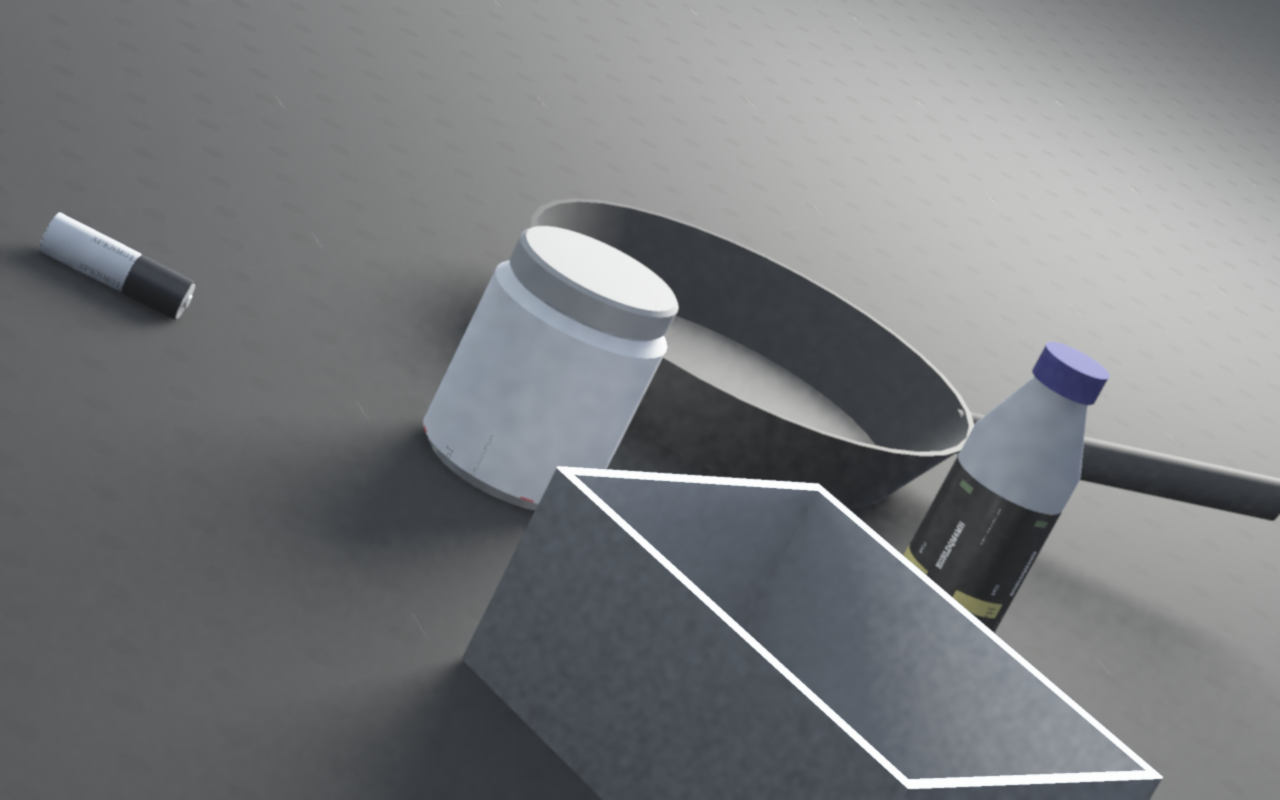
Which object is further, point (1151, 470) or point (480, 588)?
point (1151, 470)

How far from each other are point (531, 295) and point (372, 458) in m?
0.094

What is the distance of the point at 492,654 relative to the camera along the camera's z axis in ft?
4.039

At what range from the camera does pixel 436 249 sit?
165.2 cm

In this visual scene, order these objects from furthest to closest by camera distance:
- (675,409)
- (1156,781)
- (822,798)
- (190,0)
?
(190,0) > (675,409) > (1156,781) > (822,798)

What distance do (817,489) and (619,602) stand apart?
0.156 meters

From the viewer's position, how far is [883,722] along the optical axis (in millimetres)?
1292

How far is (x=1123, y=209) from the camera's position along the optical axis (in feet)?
7.991

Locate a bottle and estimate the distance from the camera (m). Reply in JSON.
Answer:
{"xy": [1009, 486], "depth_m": 1.399}

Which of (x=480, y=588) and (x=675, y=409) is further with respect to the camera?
(x=675, y=409)

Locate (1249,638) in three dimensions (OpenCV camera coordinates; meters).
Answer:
(0.308, 0.120, 1.681)

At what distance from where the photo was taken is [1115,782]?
1189mm

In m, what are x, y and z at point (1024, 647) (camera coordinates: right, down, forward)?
(0.176, 0.113, 1.523)

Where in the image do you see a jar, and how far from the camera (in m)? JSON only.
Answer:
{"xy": [550, 365], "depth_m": 1.372}

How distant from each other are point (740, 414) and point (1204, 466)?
0.282m

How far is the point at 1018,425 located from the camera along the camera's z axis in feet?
4.592

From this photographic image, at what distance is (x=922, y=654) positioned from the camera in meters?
1.281

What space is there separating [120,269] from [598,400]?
0.690ft

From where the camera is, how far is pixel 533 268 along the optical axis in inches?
54.09
